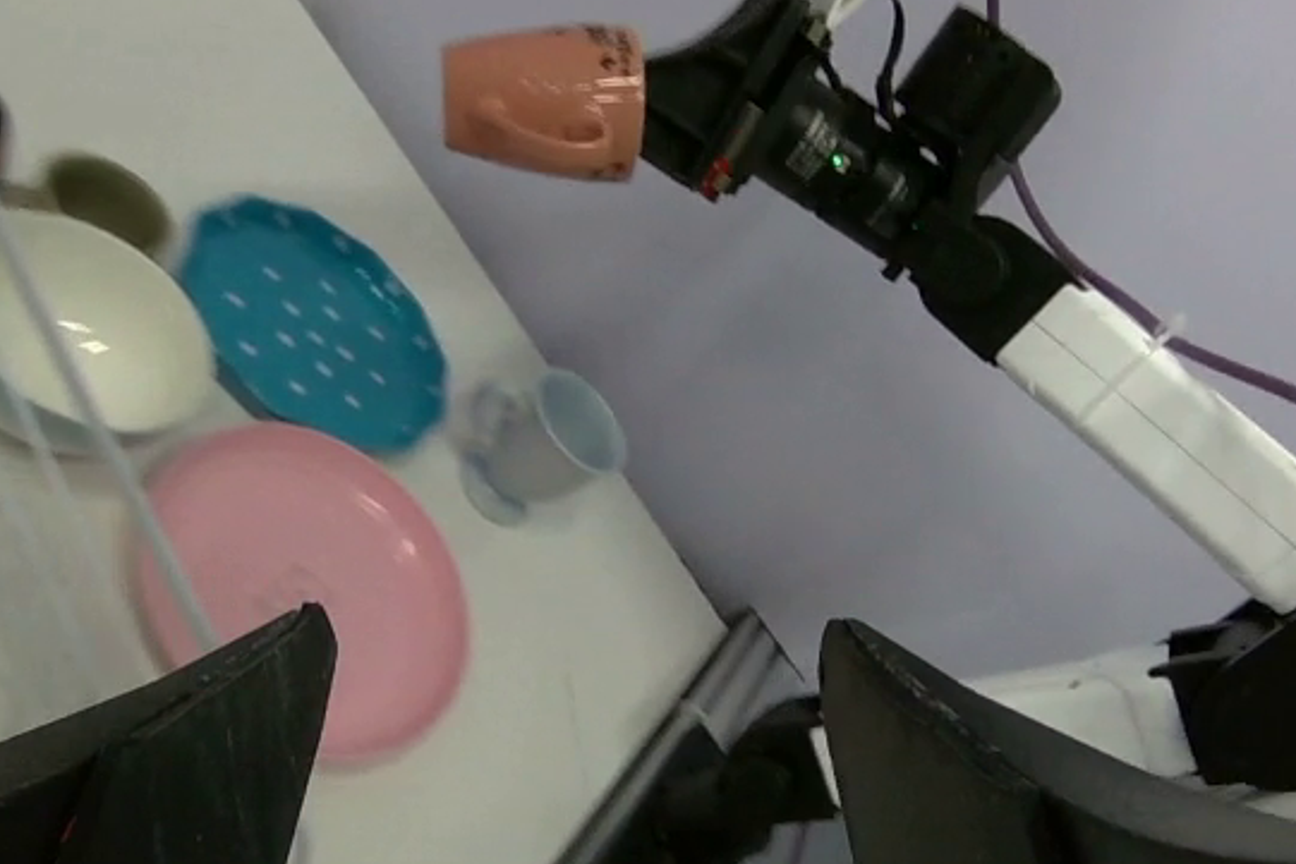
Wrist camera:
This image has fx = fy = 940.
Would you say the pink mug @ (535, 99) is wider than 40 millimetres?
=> yes
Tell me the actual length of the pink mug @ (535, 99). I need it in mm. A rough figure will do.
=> 89 millimetres
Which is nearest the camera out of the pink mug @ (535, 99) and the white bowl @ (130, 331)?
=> the pink mug
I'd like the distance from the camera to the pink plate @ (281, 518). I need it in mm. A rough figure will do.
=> 531 millimetres
